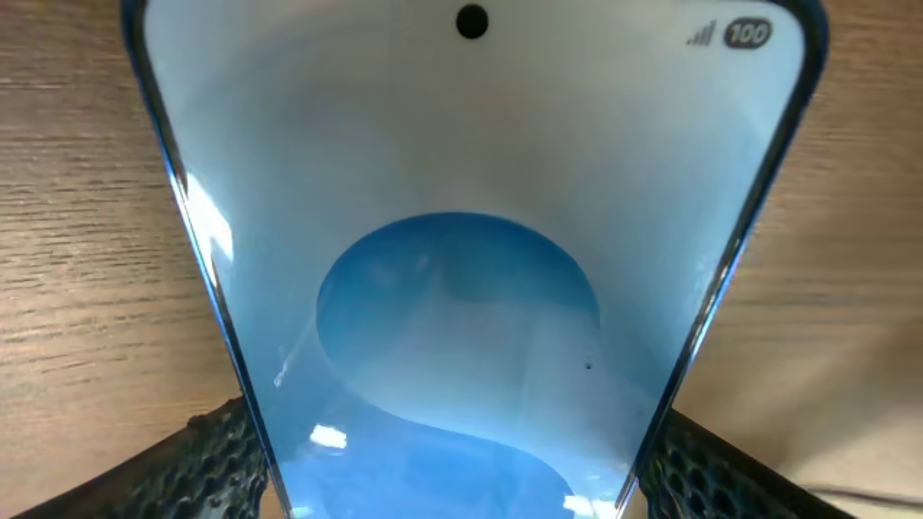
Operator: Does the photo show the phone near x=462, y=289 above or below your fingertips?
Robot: above
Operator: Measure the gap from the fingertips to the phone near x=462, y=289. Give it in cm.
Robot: about 3.8 cm
